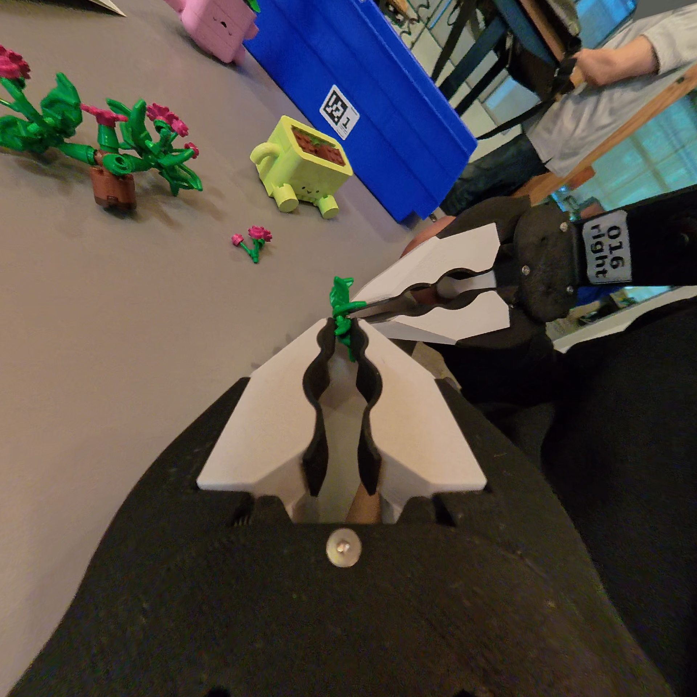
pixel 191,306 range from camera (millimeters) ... 147
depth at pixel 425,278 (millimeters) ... 158
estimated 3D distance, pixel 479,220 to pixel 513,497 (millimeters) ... 153
